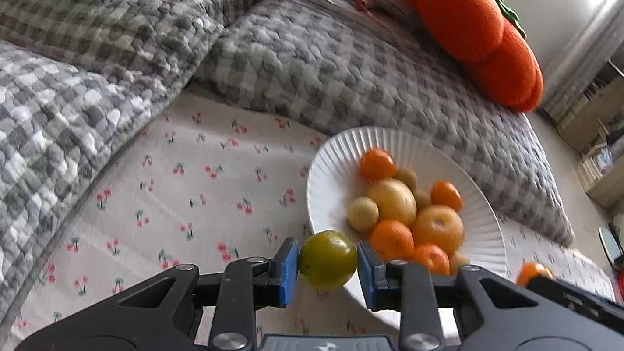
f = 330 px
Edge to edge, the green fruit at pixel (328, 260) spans 2.6 centimeters.
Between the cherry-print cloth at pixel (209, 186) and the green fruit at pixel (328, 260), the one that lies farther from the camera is the cherry-print cloth.
